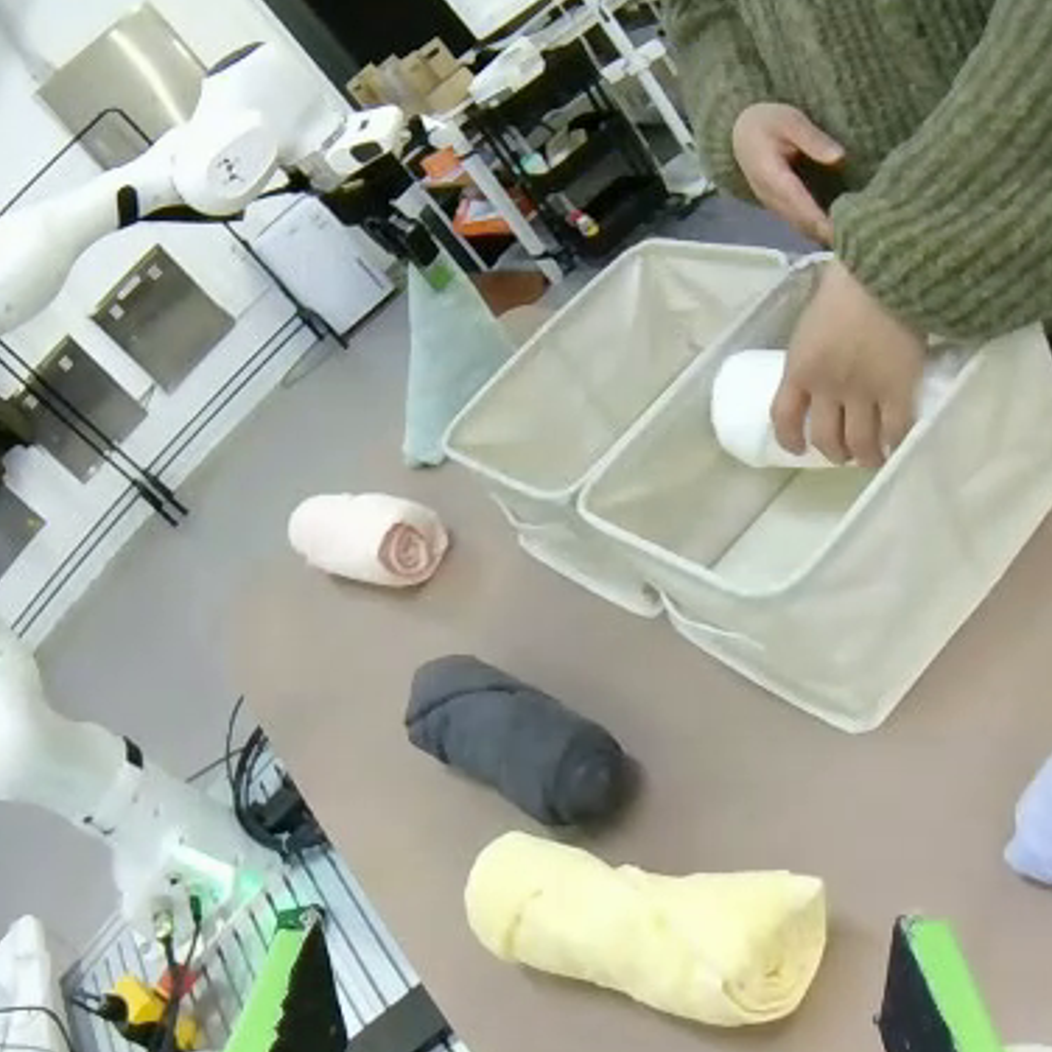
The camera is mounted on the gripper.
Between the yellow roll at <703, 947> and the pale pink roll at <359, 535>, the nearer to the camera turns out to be the yellow roll.
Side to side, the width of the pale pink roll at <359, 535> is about 8.8 cm.
